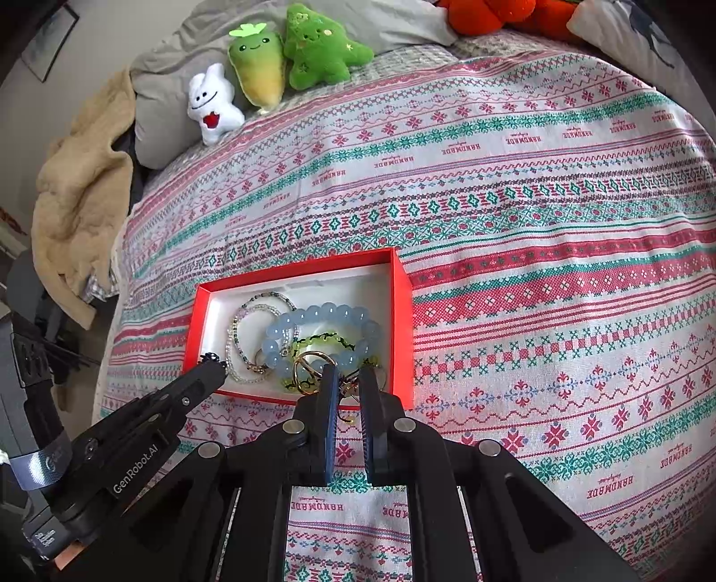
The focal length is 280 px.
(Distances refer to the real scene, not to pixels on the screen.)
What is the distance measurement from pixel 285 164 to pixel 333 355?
0.848 feet

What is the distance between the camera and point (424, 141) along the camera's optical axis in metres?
0.24

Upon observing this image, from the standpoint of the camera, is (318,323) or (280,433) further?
(318,323)

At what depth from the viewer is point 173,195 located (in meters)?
0.40

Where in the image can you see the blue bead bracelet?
[322, 331]

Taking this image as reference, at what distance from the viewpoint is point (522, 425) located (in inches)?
5.06

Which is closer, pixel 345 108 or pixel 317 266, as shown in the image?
pixel 317 266

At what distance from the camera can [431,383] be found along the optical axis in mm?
172

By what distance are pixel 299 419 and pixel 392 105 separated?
1.073 ft

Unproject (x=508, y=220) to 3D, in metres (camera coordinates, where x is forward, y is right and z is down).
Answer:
(0.185, 0.124, -0.064)

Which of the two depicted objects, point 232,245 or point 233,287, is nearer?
point 233,287

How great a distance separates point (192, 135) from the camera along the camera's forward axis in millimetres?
549

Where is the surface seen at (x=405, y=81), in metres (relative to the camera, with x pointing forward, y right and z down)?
(0.264, 0.070, -0.283)

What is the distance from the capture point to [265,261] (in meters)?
0.26

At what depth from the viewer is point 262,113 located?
440 millimetres

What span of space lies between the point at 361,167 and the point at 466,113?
0.13 m

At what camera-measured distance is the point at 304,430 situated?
0.08 m

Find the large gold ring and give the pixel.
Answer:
(311, 363)
